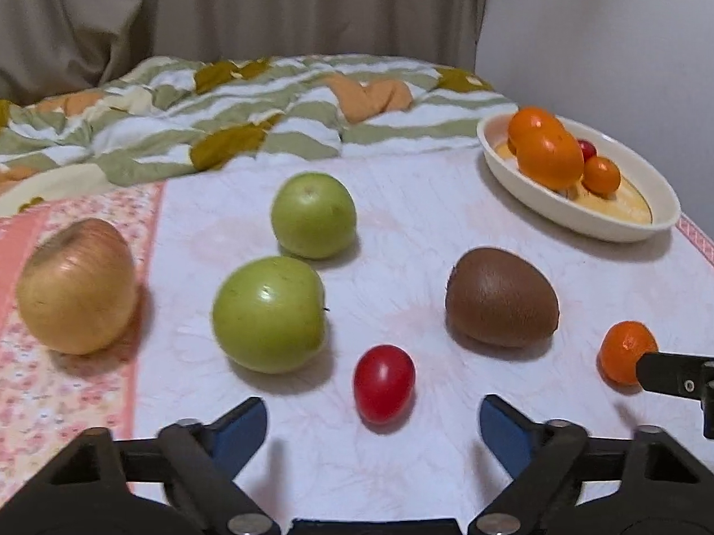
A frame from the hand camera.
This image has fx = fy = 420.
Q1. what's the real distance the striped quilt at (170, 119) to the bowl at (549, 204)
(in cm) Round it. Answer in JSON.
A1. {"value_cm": 82}

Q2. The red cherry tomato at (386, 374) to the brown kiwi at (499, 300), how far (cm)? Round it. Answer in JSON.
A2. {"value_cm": 7}

